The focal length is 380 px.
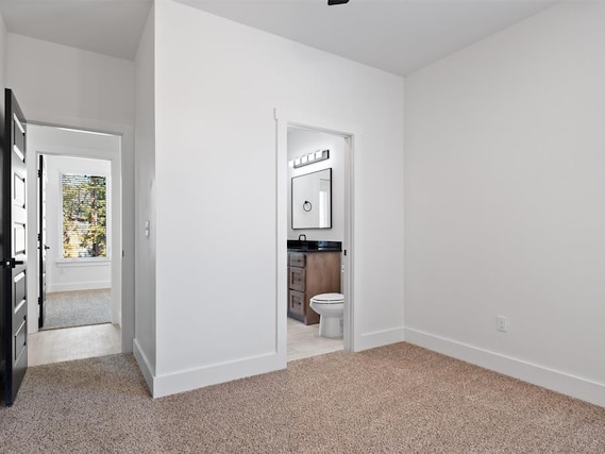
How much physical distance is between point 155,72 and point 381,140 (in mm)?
2110

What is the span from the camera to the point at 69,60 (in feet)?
10.4

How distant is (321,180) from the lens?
5.06m

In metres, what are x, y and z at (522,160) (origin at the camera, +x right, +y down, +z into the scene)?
(1.61, -0.49, 2.86)

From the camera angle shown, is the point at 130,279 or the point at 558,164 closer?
the point at 558,164

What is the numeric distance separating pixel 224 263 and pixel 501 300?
83.6 inches

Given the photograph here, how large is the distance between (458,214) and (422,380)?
1.41m

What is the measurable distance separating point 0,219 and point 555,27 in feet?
13.1

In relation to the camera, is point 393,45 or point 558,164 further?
point 393,45

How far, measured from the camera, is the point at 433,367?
306 cm

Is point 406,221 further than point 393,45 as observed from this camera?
Yes

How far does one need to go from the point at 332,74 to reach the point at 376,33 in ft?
1.68

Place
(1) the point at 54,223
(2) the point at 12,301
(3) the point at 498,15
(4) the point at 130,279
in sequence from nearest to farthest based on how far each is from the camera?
(2) the point at 12,301 < (3) the point at 498,15 < (4) the point at 130,279 < (1) the point at 54,223

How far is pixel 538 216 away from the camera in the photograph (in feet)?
9.07

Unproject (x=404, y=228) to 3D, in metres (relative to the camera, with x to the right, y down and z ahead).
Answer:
(1.01, 0.01, 3.85)

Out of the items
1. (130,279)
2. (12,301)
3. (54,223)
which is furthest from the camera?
(54,223)

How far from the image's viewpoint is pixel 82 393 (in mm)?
2495

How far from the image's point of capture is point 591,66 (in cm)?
249

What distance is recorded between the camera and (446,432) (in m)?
2.06

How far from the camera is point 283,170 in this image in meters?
3.03

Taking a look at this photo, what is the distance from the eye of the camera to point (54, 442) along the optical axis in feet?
6.27

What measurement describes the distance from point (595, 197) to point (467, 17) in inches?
59.5

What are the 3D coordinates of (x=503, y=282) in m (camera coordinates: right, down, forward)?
(1.54, 0.42, 2.98)
